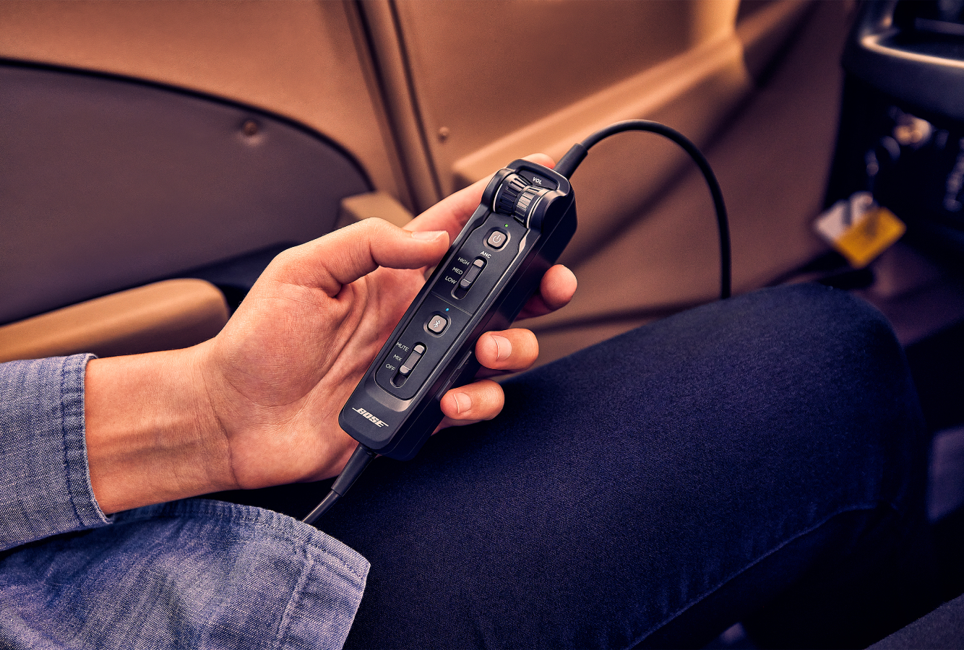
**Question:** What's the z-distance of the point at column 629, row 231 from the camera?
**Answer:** about 459 millimetres

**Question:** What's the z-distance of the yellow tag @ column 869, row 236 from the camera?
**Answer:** about 492 millimetres

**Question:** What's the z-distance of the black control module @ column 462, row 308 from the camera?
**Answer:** about 277 millimetres

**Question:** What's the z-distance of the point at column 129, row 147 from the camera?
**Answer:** about 330 millimetres

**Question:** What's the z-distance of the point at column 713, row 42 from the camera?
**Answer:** about 428 millimetres

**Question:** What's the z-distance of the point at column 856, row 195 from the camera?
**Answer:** about 495 millimetres

